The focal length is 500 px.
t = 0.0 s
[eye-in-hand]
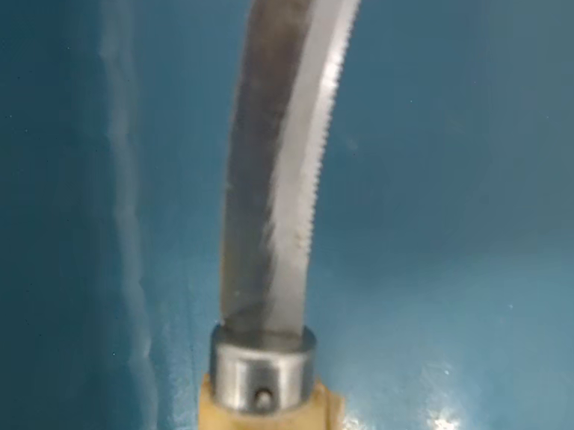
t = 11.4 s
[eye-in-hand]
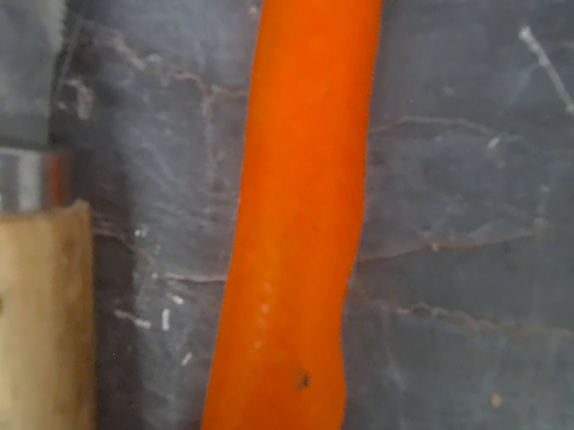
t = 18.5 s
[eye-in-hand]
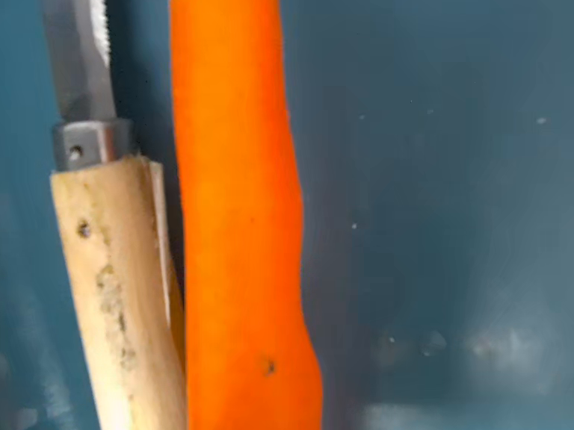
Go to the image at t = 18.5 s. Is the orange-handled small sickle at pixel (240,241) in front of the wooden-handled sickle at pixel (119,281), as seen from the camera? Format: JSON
{"answer": true}

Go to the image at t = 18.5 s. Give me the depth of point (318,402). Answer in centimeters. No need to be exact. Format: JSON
{"answer_cm": 8}

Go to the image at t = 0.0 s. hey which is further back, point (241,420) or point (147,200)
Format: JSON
{"answer": "point (147,200)"}

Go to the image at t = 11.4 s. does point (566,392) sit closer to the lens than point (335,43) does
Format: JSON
{"answer": false}

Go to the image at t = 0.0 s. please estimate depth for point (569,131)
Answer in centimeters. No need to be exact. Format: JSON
{"answer_cm": 14}

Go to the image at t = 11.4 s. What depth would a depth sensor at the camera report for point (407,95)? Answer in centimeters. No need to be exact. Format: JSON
{"answer_cm": 8}

